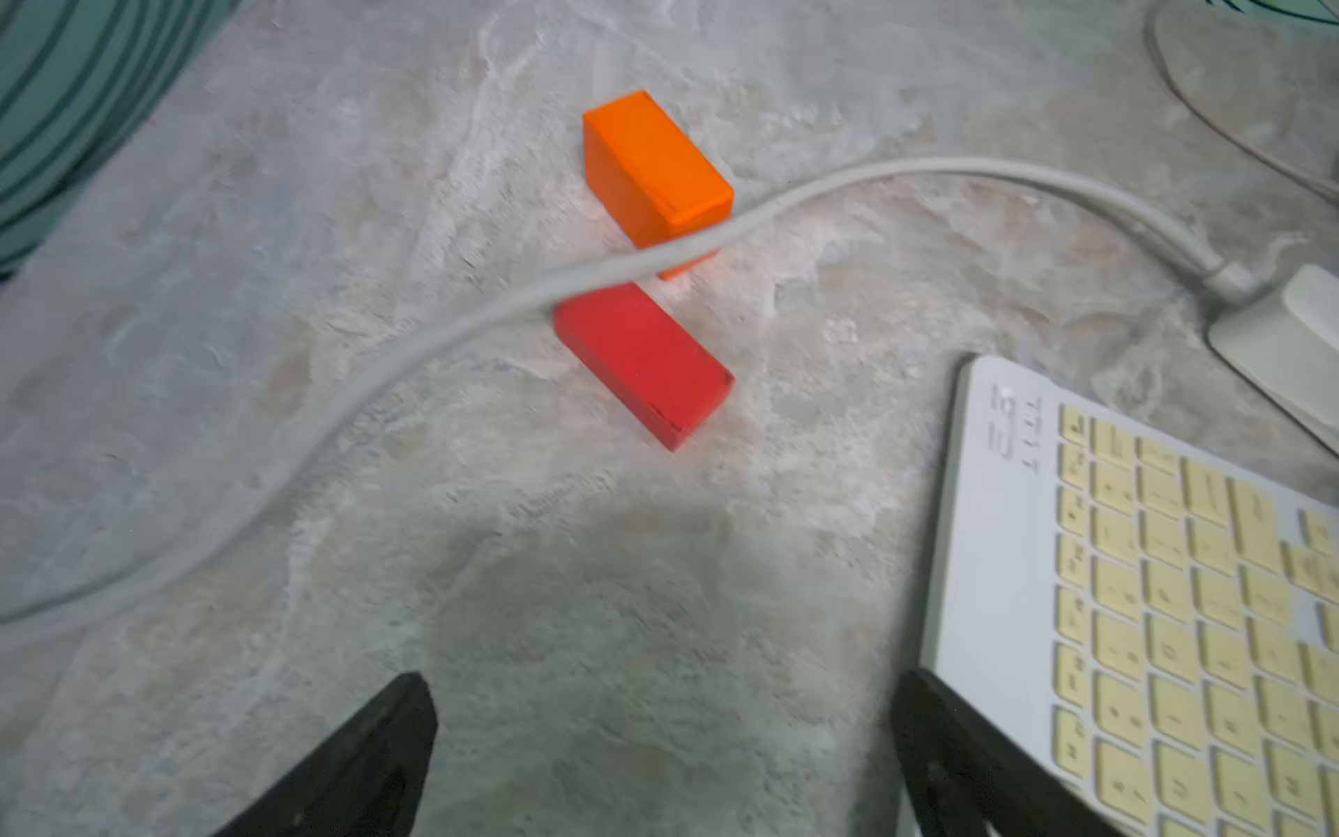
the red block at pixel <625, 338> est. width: 31 mm
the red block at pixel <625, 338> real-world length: 60 mm
